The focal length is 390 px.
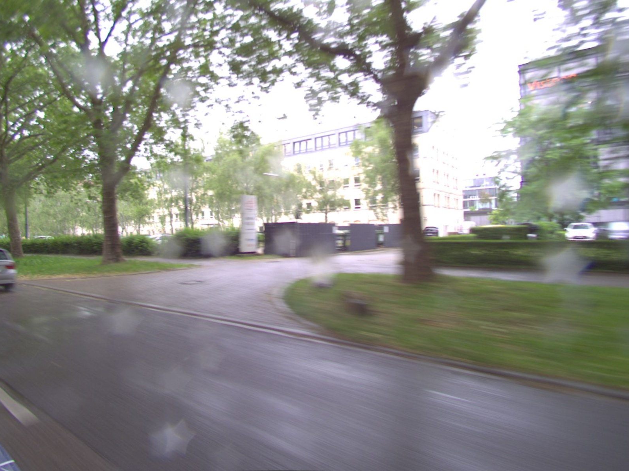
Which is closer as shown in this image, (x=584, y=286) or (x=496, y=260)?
(x=584, y=286)

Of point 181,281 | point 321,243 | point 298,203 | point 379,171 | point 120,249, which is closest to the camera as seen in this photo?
point 181,281

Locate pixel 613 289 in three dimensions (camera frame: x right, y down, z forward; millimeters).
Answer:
(5582, 978, 7806)

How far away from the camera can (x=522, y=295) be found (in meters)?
7.39

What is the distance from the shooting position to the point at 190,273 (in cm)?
1379

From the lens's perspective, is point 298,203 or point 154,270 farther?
point 298,203

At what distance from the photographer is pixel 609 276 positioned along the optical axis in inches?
378

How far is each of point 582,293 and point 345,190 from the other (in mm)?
61528

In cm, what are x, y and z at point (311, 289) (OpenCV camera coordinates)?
(-9, 117, 878)

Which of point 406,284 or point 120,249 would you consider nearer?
point 406,284

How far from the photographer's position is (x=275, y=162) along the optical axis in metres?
42.7

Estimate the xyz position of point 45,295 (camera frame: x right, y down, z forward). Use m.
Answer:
(-7.05, 1.52, 9.77)

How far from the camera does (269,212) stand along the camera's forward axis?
3913 centimetres

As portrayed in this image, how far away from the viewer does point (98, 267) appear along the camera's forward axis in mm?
16639

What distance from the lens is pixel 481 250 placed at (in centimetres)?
1326

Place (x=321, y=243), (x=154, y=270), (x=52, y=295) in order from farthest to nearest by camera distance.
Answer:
(x=321, y=243), (x=154, y=270), (x=52, y=295)

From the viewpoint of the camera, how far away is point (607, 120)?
14671 millimetres

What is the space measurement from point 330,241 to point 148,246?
12252 millimetres

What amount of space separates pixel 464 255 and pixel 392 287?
596cm

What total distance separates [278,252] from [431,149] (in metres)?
47.8

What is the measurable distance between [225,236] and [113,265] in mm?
6462

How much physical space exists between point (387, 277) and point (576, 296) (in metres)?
3.63

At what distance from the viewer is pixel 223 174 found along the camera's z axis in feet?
124
